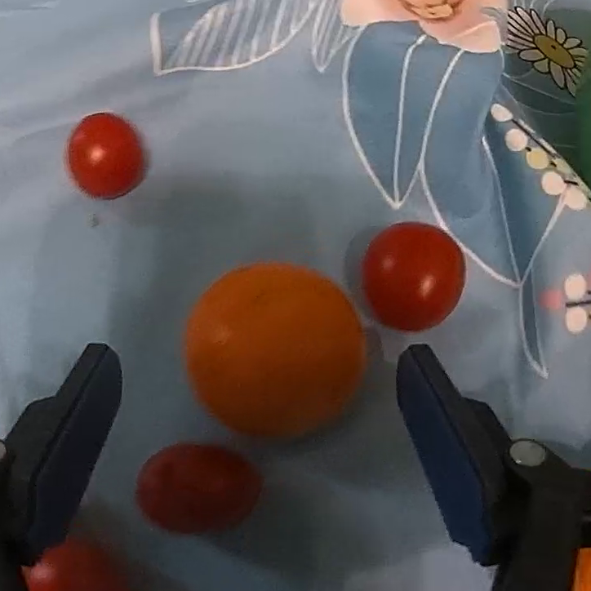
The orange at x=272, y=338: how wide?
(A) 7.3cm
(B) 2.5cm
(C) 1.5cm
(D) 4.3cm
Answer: D
